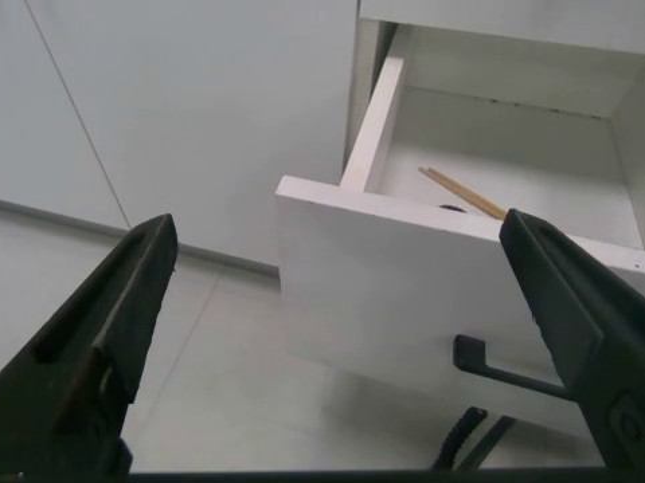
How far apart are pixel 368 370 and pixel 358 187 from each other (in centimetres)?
18.3

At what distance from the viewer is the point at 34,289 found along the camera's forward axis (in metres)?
0.882

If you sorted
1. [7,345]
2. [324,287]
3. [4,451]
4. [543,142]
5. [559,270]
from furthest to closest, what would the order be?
[7,345], [543,142], [324,287], [559,270], [4,451]

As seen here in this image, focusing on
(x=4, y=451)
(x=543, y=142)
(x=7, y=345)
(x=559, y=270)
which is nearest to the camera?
(x=4, y=451)

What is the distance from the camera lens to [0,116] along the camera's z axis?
673 mm

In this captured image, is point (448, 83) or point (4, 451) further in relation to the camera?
point (448, 83)

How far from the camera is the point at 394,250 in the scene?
0.893 feet

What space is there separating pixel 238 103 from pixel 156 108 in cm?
12.6

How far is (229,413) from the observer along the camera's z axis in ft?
2.428

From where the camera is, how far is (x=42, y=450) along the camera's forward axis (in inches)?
2.41

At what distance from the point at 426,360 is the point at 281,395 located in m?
0.455

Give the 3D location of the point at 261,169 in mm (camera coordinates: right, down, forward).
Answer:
(-88, -102, 627)

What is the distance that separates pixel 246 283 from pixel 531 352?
650 mm

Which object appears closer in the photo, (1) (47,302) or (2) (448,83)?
(2) (448,83)

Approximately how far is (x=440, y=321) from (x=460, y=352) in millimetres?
27

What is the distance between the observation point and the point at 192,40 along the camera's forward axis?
50.2cm

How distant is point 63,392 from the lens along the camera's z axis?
0.229 feet

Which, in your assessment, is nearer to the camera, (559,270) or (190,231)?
(559,270)

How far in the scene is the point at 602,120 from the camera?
65.3 centimetres

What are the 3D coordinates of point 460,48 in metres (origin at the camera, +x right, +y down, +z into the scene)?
(0.197, -0.275, 0.633)

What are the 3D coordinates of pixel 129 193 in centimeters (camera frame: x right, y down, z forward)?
(-33.3, -8.2, 74.6)

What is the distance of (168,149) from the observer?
642 millimetres

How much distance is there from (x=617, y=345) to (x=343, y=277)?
23.0 centimetres
